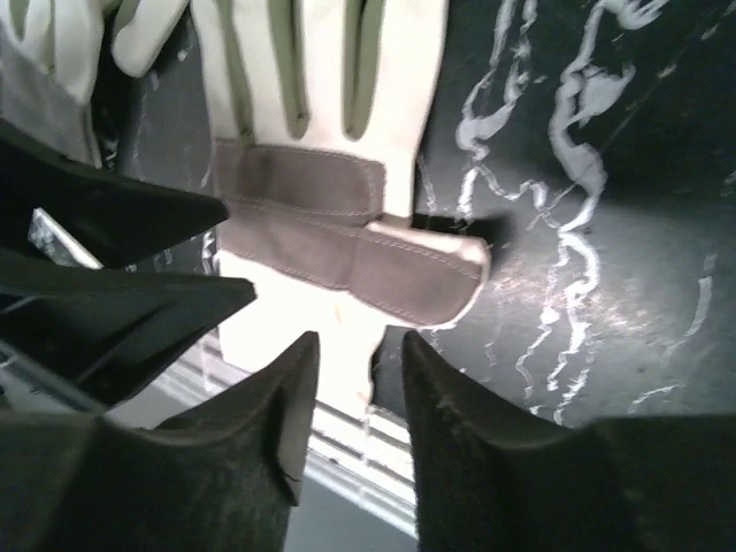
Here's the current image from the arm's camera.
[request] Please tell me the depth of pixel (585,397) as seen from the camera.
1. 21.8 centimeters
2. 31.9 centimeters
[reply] 1
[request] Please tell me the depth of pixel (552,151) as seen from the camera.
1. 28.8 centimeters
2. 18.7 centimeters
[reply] 2
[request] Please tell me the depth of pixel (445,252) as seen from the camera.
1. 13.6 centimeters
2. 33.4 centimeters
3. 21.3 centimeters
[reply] 3
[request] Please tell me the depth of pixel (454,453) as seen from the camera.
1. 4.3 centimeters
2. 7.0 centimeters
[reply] 2
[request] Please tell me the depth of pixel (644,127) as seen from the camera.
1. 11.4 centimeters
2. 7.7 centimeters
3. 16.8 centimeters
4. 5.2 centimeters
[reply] 3
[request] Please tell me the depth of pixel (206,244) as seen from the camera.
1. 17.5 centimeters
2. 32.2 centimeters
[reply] 2
